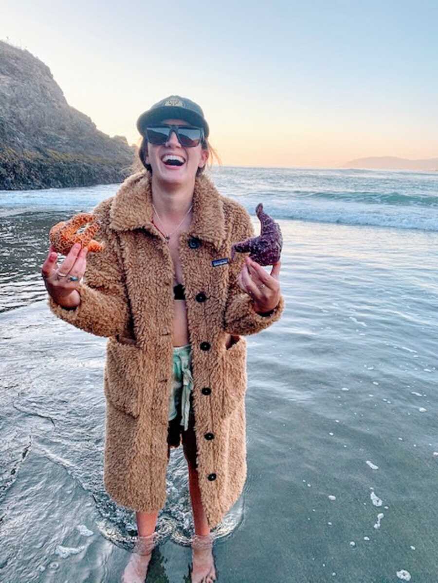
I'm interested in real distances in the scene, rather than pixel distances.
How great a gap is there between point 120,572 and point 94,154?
176 ft

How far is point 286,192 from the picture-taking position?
30.8 meters

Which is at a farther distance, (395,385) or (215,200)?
(395,385)

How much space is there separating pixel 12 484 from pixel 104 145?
56752 mm

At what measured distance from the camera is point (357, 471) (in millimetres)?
3588

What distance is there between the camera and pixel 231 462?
262 cm

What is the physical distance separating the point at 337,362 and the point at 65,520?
3481 mm

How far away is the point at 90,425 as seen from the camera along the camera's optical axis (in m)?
4.07

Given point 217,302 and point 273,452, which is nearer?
point 217,302

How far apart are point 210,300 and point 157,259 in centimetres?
34

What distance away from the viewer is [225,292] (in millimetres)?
2305

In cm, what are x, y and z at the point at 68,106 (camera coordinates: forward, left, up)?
(6025, 2039, 2514)

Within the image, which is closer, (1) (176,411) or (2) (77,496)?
(1) (176,411)

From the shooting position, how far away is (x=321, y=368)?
5234 mm

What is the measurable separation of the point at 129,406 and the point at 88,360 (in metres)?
3.24

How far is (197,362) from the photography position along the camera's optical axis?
90.7 inches

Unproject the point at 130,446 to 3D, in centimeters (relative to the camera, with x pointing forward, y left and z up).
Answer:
(239, 48, -83)

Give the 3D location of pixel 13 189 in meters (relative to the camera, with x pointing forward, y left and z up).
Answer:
(29.95, 13.84, 6.90)

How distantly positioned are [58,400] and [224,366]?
2.73 metres

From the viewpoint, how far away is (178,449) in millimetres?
3855

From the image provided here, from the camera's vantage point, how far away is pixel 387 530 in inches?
119

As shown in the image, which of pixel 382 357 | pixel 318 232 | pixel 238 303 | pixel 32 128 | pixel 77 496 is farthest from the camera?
pixel 32 128

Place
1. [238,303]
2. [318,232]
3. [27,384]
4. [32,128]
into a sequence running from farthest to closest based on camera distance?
1. [32,128]
2. [318,232]
3. [27,384]
4. [238,303]
